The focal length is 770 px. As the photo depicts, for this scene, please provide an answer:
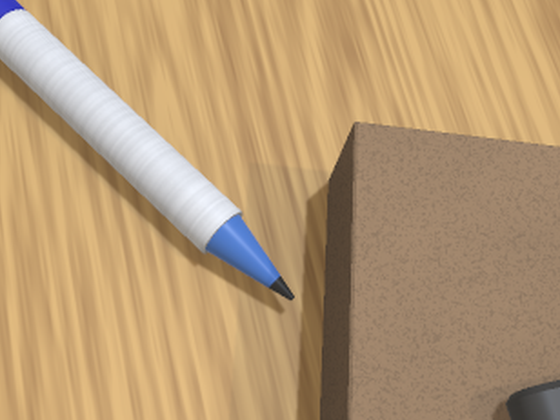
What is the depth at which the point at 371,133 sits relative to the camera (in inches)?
8.54

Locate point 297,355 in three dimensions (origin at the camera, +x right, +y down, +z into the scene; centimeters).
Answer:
(0.5, 4.4, 22.9)

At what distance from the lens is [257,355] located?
227 millimetres

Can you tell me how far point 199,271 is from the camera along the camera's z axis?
0.772 feet

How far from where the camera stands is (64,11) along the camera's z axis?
0.267 metres

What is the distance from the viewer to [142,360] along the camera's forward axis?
222 millimetres

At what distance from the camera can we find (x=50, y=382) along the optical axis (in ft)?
0.708

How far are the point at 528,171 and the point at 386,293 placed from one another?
5.8 centimetres

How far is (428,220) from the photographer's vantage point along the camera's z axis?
0.208 meters

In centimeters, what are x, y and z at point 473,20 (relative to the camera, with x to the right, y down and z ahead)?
(7.2, -7.0, 29.0)

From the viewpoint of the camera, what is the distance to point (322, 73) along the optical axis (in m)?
0.271

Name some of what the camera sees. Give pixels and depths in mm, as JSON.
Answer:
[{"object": "box", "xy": [550, 297], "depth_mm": 204}, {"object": "marker", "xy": [119, 133], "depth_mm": 232}]
